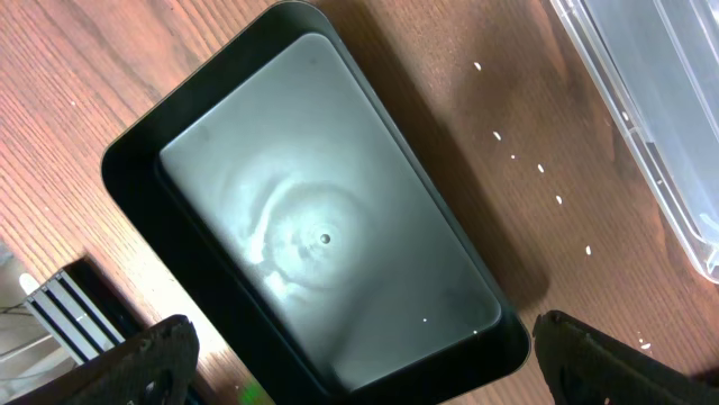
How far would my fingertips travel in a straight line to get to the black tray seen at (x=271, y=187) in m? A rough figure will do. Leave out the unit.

0.19

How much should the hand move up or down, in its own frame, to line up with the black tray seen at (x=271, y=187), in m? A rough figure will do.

0.04 down

